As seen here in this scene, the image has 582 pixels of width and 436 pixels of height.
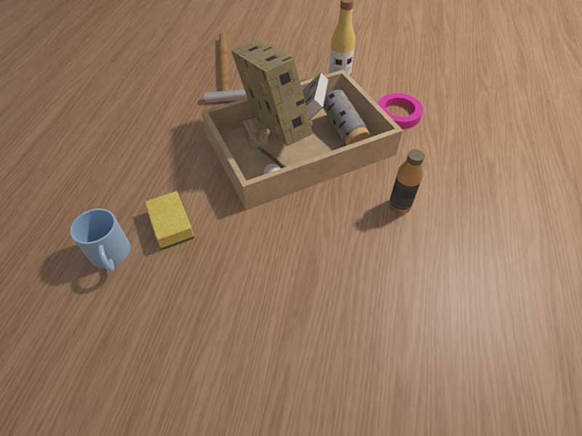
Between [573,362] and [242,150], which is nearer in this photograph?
[573,362]

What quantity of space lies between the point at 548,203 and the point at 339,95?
0.515 m

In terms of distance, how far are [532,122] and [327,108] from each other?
1.729ft

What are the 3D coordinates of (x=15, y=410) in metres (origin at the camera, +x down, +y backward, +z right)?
(0.296, -0.633, -0.424)

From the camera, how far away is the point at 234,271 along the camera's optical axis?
0.779m

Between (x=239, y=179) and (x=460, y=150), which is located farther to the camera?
(x=460, y=150)

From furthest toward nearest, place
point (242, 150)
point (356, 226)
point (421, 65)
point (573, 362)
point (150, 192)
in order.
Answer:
point (421, 65), point (242, 150), point (150, 192), point (356, 226), point (573, 362)

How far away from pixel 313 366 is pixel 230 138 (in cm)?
57.7

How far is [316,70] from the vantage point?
117.6 cm

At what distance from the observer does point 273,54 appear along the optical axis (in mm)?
800

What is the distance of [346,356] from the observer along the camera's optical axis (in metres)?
0.681

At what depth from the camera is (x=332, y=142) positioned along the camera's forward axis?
0.991 meters

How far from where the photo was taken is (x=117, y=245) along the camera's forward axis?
2.500ft

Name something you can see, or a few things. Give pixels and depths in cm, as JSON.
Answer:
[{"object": "mug", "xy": [104, 247], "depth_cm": 73.9}, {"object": "block", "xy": [254, 132], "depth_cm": 95.2}]

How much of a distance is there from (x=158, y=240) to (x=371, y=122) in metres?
0.565

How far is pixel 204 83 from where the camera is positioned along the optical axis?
1.142m

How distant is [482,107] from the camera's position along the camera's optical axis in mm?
1074

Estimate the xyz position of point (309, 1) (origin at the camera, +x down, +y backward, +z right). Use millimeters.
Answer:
(-752, -1427, 64)
